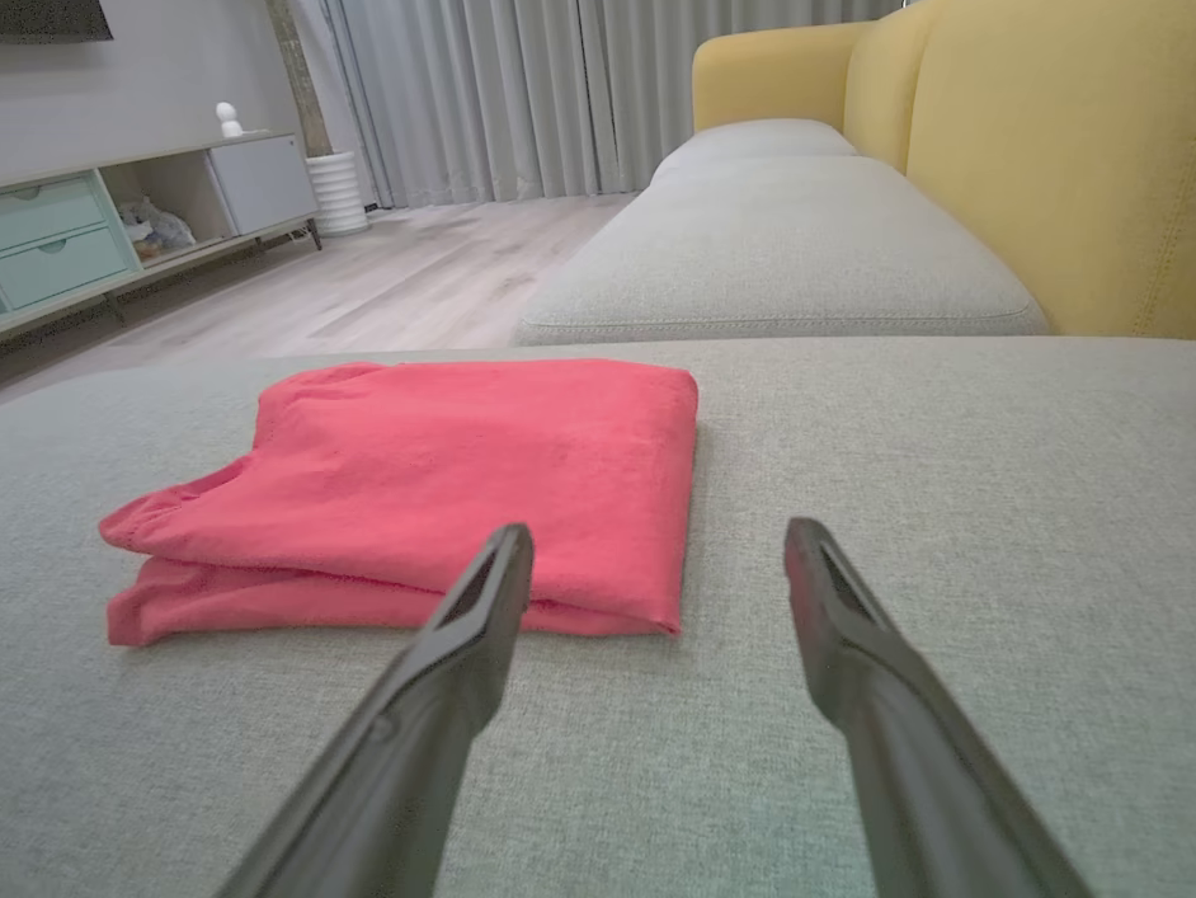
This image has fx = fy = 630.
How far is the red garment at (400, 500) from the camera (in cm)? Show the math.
Actual span ≈ 21.7 cm
Endpoints: (123, 506), (690, 494)
Apparent span = √((690 - 123)² + (506 - 494)²) = 567 px
Distance = focal length · actual span / apparent span = 630 · 21.7 / 567 = 24.1 cm
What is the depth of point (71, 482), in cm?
33.5
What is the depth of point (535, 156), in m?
3.463
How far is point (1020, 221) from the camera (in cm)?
71.3
